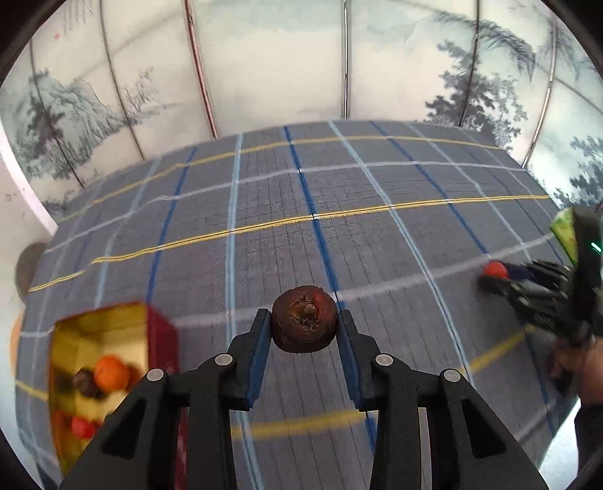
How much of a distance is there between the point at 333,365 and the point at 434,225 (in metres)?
0.217

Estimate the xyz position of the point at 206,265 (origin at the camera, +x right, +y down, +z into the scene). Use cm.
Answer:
(-10.9, 1.1, 24.7)

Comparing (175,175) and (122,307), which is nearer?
(122,307)

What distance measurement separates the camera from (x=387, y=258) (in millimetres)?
241

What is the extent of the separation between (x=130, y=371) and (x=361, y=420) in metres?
0.229

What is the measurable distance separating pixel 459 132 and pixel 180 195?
723mm

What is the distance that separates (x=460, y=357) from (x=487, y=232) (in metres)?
0.197

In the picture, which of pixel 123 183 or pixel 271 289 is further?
pixel 123 183

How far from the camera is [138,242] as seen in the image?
277 millimetres

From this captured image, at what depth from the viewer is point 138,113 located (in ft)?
2.218

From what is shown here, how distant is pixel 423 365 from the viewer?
0.168m

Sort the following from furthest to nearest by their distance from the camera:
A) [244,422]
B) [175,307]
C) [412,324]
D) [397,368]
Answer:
[175,307] > [412,324] > [244,422] > [397,368]

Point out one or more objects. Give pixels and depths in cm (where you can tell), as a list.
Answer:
- table [339, 210]: 28.7 cm
- dark brown wrinkled fruit [303, 324]: 10.8 cm
- orange fruit [112, 372]

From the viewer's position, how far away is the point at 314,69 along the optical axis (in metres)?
0.605

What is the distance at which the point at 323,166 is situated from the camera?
0.355 metres

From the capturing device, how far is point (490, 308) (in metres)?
0.190

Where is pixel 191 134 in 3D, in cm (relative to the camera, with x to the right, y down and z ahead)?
(-43.7, -47.8, 75.0)

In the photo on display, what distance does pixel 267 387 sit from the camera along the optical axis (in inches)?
6.63
